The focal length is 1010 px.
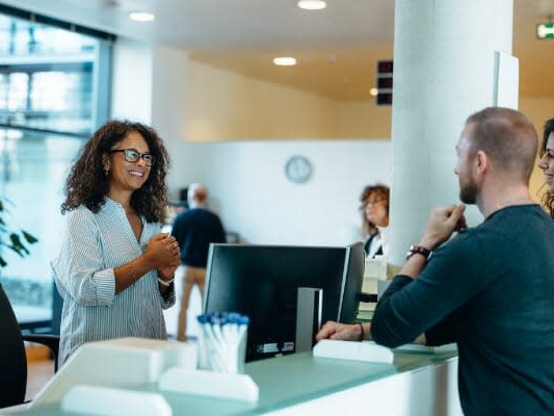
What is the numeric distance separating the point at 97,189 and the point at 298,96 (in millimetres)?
10440

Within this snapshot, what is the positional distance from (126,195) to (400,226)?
39.0 inches

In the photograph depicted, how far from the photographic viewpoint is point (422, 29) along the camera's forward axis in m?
3.61

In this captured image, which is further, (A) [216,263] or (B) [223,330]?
(A) [216,263]

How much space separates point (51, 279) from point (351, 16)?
387cm

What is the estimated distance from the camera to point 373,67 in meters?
11.4

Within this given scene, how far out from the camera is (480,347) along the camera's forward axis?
7.75ft

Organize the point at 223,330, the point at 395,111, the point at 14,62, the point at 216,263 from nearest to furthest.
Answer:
1. the point at 223,330
2. the point at 216,263
3. the point at 395,111
4. the point at 14,62

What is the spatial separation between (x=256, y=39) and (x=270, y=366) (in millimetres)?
7332

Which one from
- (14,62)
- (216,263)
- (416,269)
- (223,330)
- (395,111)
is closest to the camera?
(223,330)

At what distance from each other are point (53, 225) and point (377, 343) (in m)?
7.63

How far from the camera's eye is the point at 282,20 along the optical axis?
8620 millimetres

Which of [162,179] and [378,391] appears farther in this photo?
[162,179]

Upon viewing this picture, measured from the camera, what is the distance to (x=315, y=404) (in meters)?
2.21

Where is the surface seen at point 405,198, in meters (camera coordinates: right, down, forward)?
(0.46, -0.04, 3.60)

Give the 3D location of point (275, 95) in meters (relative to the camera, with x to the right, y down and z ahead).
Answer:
(-0.01, -1.46, 12.99)

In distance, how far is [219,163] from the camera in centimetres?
1083

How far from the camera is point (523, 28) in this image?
865 cm

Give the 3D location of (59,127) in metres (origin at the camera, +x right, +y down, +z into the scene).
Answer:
(-2.10, -0.78, 9.66)

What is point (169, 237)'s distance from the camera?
3290mm

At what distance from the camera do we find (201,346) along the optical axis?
6.89 ft

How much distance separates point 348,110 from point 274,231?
4716 millimetres

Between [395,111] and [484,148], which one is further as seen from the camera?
[395,111]
